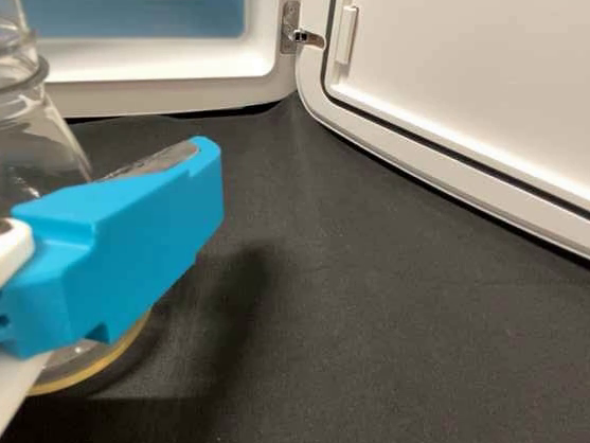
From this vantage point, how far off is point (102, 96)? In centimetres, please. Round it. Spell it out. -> Thirty-one centimetres
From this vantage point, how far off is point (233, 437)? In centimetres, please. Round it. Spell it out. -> Sixteen centimetres
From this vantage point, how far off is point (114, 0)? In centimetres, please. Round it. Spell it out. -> Forty-six centimetres
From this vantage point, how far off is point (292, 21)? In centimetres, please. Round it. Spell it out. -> Thirty-two centimetres
